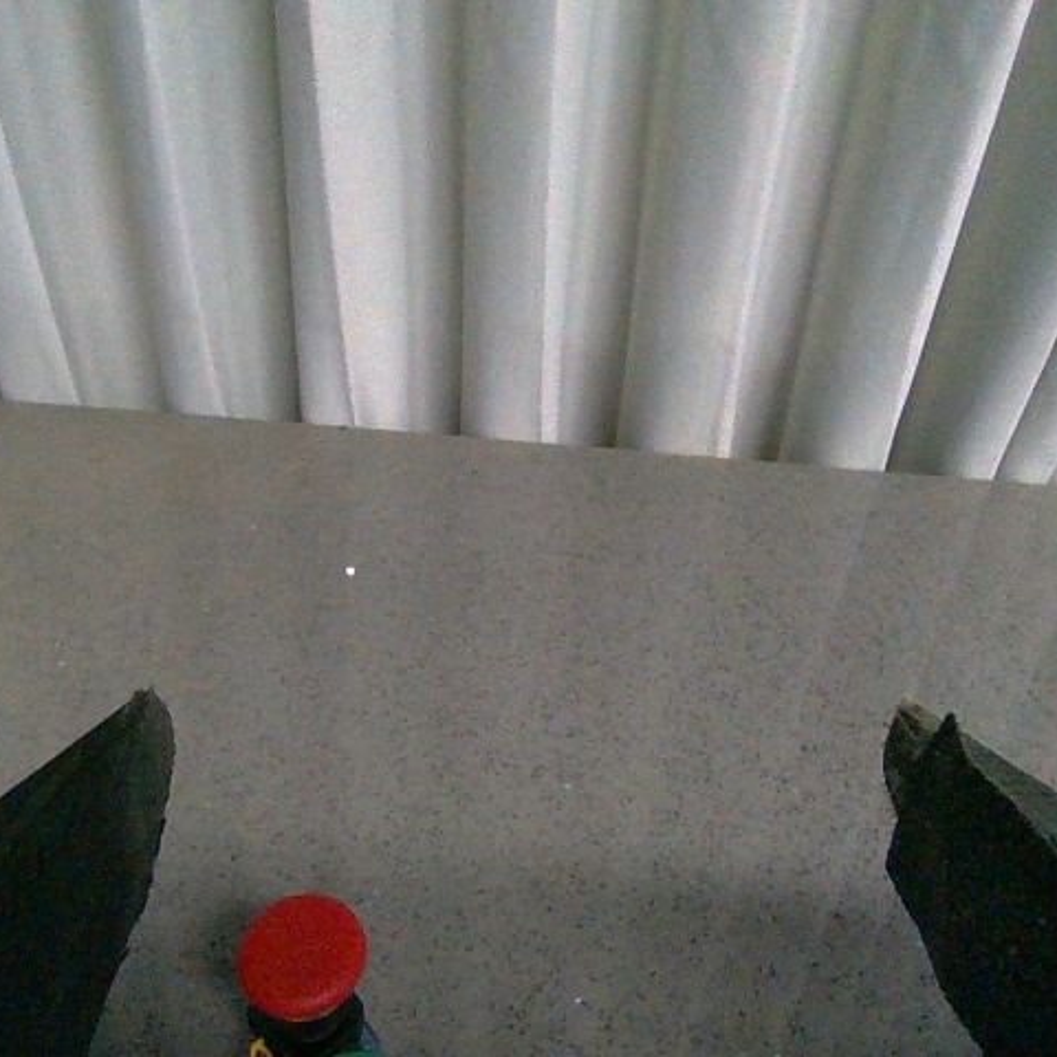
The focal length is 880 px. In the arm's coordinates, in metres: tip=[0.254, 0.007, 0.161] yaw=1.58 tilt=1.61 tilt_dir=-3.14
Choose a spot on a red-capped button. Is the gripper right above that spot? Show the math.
Red-capped button: pixel (304, 959)
Going straight down, the gripper lands: below the picture
Error right in the picture ≈ -0.040 m
Error up in the picture ≈ 0.077 m
Picture right, in the arm's axes = (cos(yaw), sin(yaw)) = (cos(1.58), sin(1.58)) = (-0.009, 1.000)
Picture up, in the arm's axes = (-sin(yaw), cos(yaw)) = (-1.000, -0.009)
Move = error right × picture right + error up × picture up = -0.040 × (-0.009, 1.000) + 0.077 × (-1.000, -0.009) = (-0.077, -0.041) m
Goal = tip + move = (0.254, 0.007) + (-0.077, -0.041) = (0.177, -0.034) m
Length of the move = √((-0.077)² + (-0.041)²) = 0.087 m
Lined up (within 0.02 m)? 0.087 ≥ 0.02, so no
